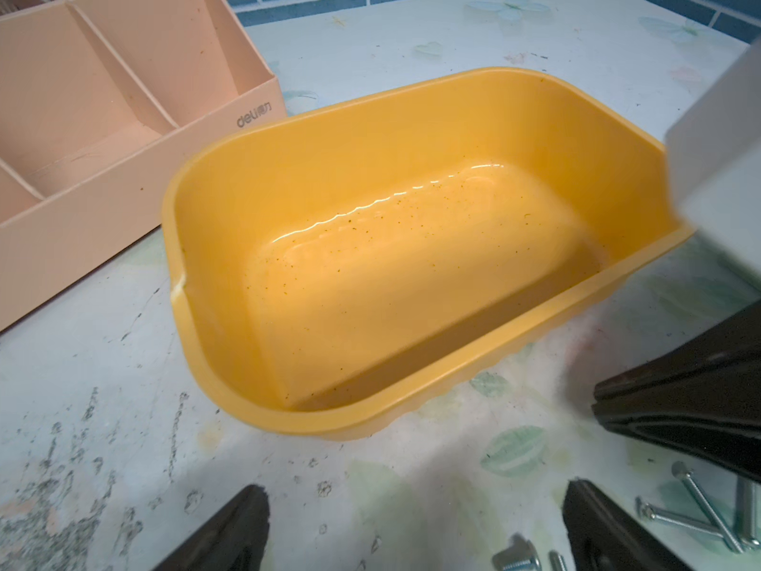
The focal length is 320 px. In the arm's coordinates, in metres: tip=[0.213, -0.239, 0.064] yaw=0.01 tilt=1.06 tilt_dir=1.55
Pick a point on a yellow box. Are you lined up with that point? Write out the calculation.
Yellow box: at (387, 234)
Where the gripper would land, going straight down: (410, 500)
Error right in the picture ~ -0.019 m
Error up in the picture ~ 0.147 m
Picture right, in the arm's axes = (cos(yaw), sin(yaw)) = (cos(0.01), sin(0.01)) = (1.000, 0.010)
Picture up, in the arm's axes = (-sin(yaw), cos(yaw)) = (-0.010, 1.000)
Move = error right * picture right + error up * picture up = -0.019 * (1.000, 0.010) + 0.147 * (-0.010, 1.000) = (-0.020, 0.147) m
New position = tip + move = (0.213, -0.239) + (-0.020, 0.147) = (0.193, -0.092) m
Length of the move = sqrt((-0.020)**2 + 0.147**2) = 0.148 m
Lined up (within 0.02 m)? 0.148 >= 0.02, so no
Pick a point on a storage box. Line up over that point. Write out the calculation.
Storage box: at (112, 86)
Where the gripper would land, going straight down: (410, 500)
Error right in the picture ~ -0.203 m
Error up in the picture ~ 0.217 m
Picture right, in the arm's axes = (cos(yaw), sin(yaw)) = (cos(0.01), sin(0.01)) = (1.000, 0.010)
Picture up, in the arm's axes = (-sin(yaw), cos(yaw)) = (-0.010, 1.000)
Move = error right * picture right + error up * picture up = -0.203 * (1.000, 0.010) + 0.217 * (-0.010, 1.000) = (-0.205, 0.215) m
New position = tip + move = (0.213, -0.239) + (-0.205, 0.215) = (0.008, -0.024) m
Length of the move = sqrt((-0.205)**2 + 0.215**2) = 0.297 m
Lined up to begin with (within 0.02 m)? 0.297 >= 0.02, so no
